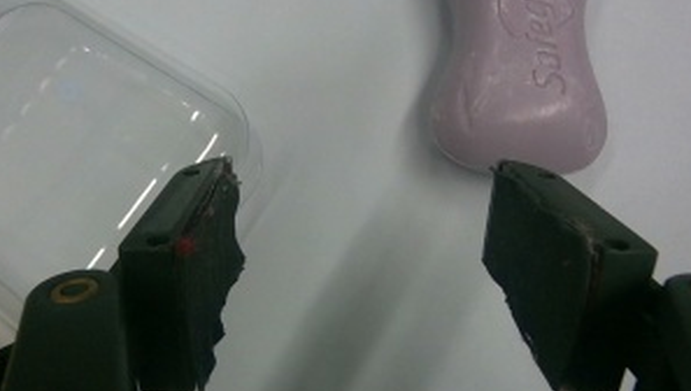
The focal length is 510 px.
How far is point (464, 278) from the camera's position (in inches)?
6.31

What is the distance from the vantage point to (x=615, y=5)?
0.603 feet

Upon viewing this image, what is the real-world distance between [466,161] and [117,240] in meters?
0.117

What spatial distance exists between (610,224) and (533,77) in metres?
0.076

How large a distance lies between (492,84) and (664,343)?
0.092 meters

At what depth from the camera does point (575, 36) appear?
0.490 feet

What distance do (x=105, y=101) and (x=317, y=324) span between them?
11.2 centimetres

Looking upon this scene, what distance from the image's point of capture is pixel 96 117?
0.590ft

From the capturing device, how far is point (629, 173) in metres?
0.167

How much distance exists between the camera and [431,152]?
171mm

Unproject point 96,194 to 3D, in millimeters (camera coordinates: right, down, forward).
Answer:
(-87, 0, 172)

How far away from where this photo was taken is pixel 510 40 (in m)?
0.147

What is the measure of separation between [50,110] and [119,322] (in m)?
0.153

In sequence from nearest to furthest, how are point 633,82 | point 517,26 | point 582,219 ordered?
point 582,219
point 517,26
point 633,82

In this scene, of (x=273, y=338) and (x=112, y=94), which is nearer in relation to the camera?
(x=273, y=338)

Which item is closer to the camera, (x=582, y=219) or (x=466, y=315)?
(x=582, y=219)

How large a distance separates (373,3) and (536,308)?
138mm

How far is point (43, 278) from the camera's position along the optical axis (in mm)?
165

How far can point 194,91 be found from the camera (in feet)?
0.594

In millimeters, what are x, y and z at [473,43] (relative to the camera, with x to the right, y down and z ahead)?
(38, -45, 151)

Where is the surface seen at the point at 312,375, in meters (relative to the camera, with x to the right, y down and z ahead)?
(-0.010, 0.055, 0.155)

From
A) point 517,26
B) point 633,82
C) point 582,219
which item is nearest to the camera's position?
point 582,219

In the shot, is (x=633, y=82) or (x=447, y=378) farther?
(x=633, y=82)
